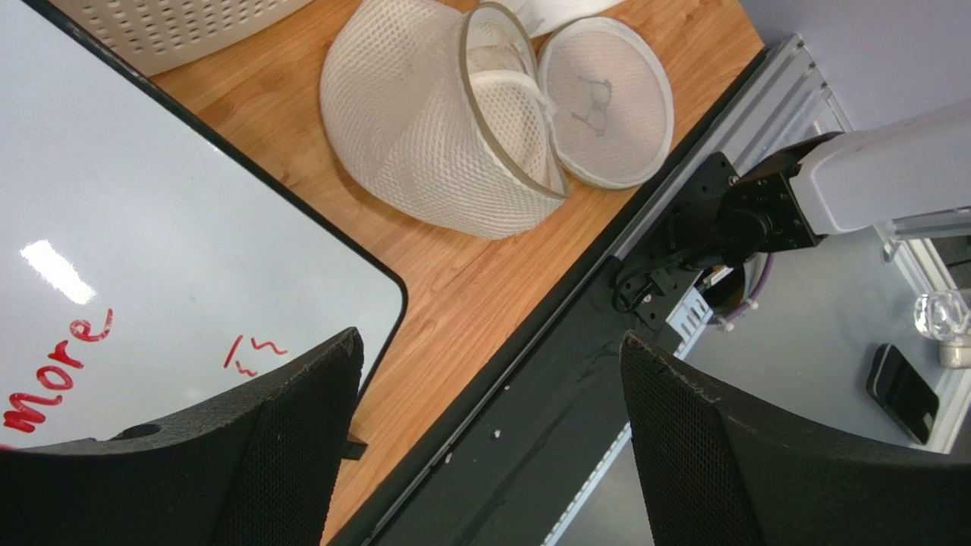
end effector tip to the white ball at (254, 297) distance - Not in the image.
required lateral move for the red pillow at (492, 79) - Can't see any red pillow.
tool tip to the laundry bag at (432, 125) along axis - 181 millimetres.
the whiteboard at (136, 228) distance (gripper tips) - 164 millimetres.
